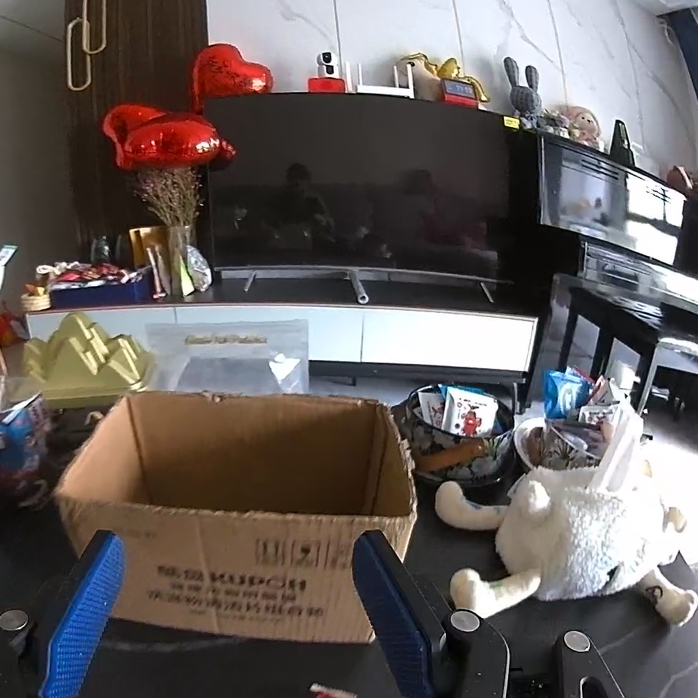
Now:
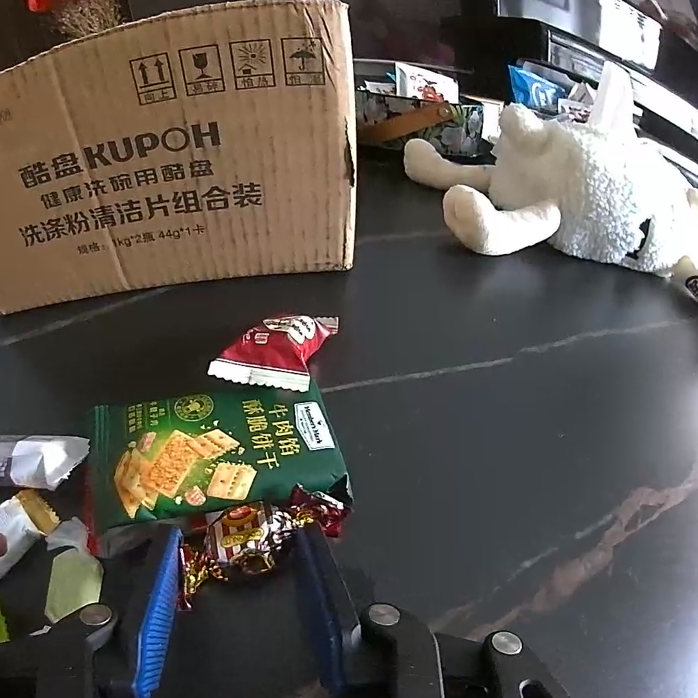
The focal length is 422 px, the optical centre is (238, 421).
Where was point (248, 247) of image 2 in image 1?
[307, 631]
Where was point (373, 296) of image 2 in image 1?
[383, 668]
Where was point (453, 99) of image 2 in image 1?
[489, 423]
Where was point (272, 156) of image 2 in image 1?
[337, 598]
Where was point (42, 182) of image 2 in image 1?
[173, 576]
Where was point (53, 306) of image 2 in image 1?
[158, 627]
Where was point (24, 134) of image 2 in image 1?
[166, 550]
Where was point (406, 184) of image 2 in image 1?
[436, 519]
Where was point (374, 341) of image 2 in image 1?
out of view
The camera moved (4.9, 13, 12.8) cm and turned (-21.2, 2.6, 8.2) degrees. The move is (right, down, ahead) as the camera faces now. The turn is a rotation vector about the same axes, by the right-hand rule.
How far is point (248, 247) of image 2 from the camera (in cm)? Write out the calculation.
Same point in image 1: (307, 631)
Lens distortion: too large to triangulate
Estimated depth ≈ 21.1 cm
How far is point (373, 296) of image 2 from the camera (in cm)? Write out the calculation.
Same point in image 1: (383, 668)
Lens distortion: too large to triangulate
Estimated depth ≈ 20.7 cm
